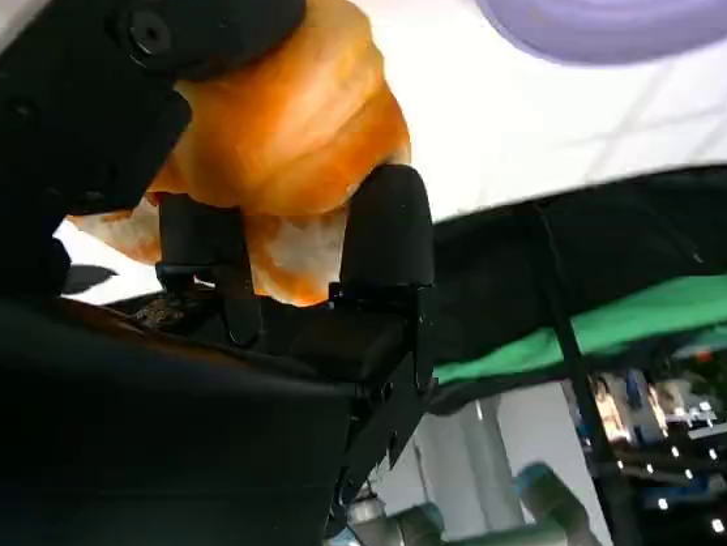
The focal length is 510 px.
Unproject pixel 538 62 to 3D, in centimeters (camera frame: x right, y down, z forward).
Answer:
(8.7, -10.6, 25.4)

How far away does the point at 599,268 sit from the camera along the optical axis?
72.0 centimetres

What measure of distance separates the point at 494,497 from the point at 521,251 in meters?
1.13

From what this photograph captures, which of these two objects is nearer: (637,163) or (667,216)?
(637,163)

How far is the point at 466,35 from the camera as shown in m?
0.22

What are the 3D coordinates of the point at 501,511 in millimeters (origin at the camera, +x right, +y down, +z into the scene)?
(419, 724, 1564)

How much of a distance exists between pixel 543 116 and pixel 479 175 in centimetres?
7.1

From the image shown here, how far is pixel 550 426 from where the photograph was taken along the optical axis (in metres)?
1.60

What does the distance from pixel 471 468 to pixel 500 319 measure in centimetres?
104.0

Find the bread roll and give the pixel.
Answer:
(279, 140)

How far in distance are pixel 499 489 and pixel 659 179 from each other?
1.16 meters

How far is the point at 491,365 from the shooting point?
2.666 feet

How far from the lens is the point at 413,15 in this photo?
20.5 cm

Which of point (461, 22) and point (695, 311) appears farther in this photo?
point (695, 311)

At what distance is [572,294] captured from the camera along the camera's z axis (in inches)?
28.67

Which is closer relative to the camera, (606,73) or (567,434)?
(606,73)

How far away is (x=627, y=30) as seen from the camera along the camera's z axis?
21.4 cm

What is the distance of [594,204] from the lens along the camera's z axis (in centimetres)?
72.4
